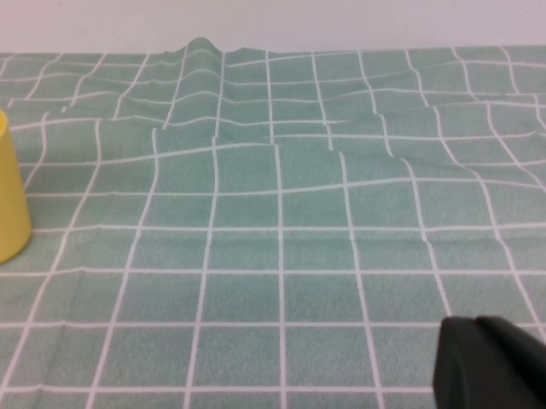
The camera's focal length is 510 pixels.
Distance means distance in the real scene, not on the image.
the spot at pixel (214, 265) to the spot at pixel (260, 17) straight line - 33.3 centimetres
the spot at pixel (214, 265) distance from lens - 33.1 centimetres
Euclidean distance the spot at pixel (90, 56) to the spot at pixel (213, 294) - 38.8 centimetres
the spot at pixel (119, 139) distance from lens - 42.4 centimetres
